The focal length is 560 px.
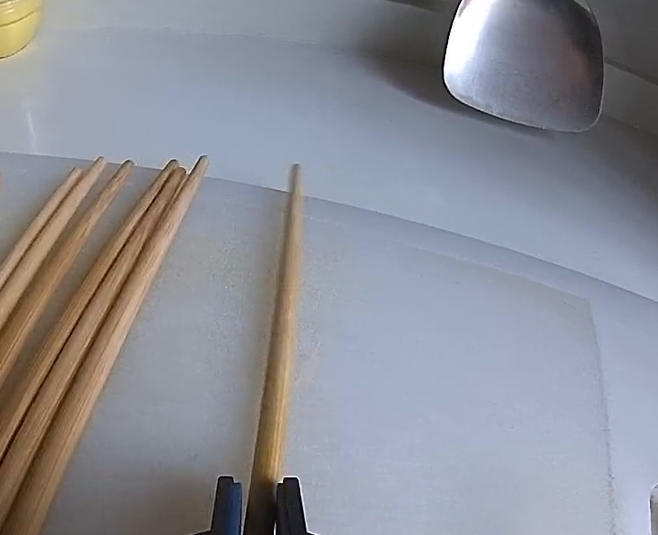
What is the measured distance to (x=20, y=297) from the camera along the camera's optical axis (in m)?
0.154

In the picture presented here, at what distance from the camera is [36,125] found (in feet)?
0.845

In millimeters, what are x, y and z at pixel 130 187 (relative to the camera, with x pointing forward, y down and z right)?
(200, -32, -73)

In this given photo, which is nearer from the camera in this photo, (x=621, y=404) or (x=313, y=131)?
(x=621, y=404)

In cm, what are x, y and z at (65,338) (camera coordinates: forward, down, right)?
(14.3, 1.8, -7.3)

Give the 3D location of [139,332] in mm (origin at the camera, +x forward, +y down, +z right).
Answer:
(154, 18, -54)

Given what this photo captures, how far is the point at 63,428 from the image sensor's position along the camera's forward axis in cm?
12.3

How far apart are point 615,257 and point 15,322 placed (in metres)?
0.244

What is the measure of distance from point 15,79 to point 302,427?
0.296m

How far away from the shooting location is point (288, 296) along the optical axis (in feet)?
0.562

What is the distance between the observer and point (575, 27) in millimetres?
278

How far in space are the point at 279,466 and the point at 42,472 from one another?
5.8cm

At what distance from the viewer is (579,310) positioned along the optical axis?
191mm

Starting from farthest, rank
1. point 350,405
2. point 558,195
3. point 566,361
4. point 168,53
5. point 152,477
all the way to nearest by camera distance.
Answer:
point 168,53
point 558,195
point 566,361
point 350,405
point 152,477

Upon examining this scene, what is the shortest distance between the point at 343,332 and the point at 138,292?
0.203 feet

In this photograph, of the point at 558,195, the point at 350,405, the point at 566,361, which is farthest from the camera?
the point at 558,195

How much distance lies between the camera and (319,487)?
12.8 centimetres

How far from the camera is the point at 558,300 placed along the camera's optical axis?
0.192 metres

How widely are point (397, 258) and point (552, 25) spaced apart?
0.191 meters

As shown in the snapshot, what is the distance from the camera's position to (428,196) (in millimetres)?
244

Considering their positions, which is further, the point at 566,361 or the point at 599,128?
the point at 599,128

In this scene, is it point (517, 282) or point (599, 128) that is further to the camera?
point (599, 128)

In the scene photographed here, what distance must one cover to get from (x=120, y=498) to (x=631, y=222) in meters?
0.269
